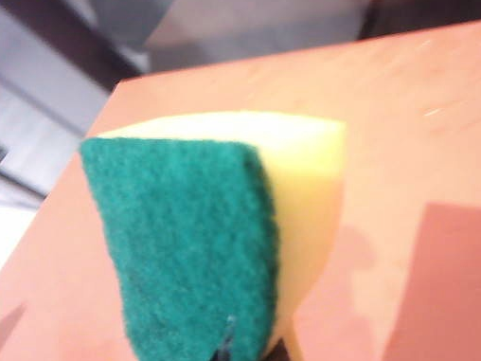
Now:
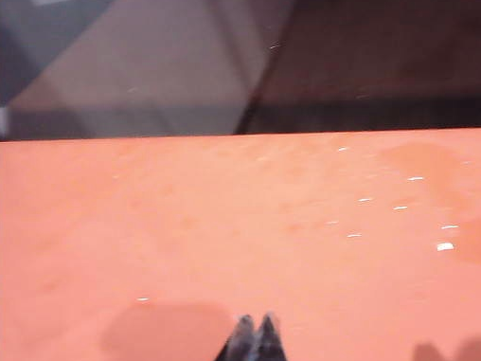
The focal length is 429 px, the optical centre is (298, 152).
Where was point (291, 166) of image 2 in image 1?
[428, 66]
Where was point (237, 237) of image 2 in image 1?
[376, 145]
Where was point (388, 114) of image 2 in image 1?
out of view
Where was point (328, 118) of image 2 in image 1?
[466, 9]
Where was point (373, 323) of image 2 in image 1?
out of view
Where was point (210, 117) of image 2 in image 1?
[331, 27]
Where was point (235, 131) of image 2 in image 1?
[357, 37]
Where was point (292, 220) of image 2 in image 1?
[435, 123]
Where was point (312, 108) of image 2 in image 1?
[446, 0]
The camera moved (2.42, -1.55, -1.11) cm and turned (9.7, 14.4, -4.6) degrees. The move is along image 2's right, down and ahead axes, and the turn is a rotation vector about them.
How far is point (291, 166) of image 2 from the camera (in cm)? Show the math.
Same point in image 1: (428, 66)
Lens distortion: small
With the camera's turn undone = (428, 66) rotated by (-9.7, -14.4, 4.6) degrees = (318, 148)
Disparity in x = 318 - 291 = 27 px
Pixels from centre = 318 - 298 = 20 px
Depth = (focal length * move right - pixels from centre * move ahead) / disparity = (429 * 2.42 - 20 * (-1.11)) / 27 = (1038.18 - (-22.2)) / 27 = 1060.38 / 27 = 39.3 cm
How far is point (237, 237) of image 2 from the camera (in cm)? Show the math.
Same point in image 1: (376, 145)
Lens distortion: small
With the camera's turn undone = (376, 145) rotated by (-9.7, -14.4, 4.6) degrees = (265, 220)
Disparity in x = 265 - 237 = 28 px
Pixels from centre = 265 - 298 = -33 px
Depth = (focal length * move right - pixels from centre * move ahead) / disparity = (429 * 2.42 - (-33) * (-1.11)) / 28 = (1038.18 - 36.63) / 28 = 1001.55 / 28 = 35.8 cm
